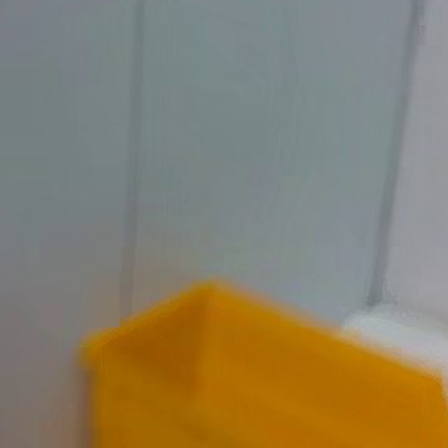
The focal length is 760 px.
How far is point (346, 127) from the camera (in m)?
0.734
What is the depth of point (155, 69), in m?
0.516
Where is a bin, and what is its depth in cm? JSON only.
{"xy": [224, 369], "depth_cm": 58.0}
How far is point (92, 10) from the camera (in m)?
0.463
